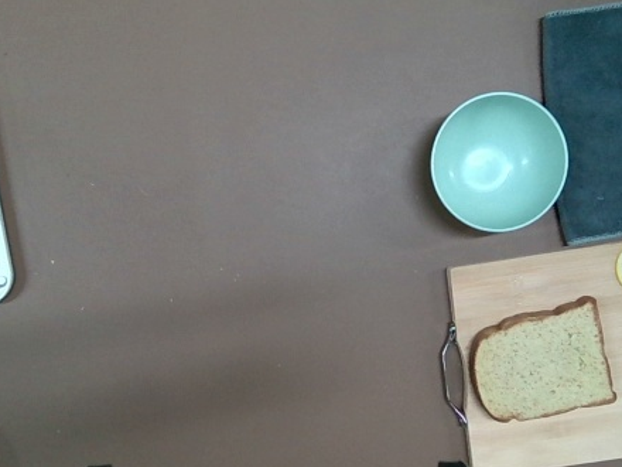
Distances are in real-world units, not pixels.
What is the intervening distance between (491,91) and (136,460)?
21.85 inches

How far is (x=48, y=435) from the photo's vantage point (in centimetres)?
59.2

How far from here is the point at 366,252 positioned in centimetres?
58.6

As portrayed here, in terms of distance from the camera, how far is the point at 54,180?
58.5 centimetres

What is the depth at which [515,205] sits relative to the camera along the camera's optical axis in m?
0.562

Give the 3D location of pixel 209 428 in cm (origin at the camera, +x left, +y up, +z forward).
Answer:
(11.1, -21.5, 59.0)

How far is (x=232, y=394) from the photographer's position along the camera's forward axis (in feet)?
1.934

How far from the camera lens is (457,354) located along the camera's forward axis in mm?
585

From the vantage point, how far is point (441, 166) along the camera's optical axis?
1.837ft

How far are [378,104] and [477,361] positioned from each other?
0.957 ft

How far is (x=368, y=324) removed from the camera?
0.588 meters

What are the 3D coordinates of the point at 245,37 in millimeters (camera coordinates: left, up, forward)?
(68, 202, 581)

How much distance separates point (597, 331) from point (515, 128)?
235 millimetres

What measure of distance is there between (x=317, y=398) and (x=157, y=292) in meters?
0.208

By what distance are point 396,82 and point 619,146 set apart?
24.6cm

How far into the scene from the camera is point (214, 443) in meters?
0.591

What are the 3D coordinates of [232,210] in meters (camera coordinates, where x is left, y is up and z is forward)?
(0.083, 0.024, 0.585)

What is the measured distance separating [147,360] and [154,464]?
0.391 feet
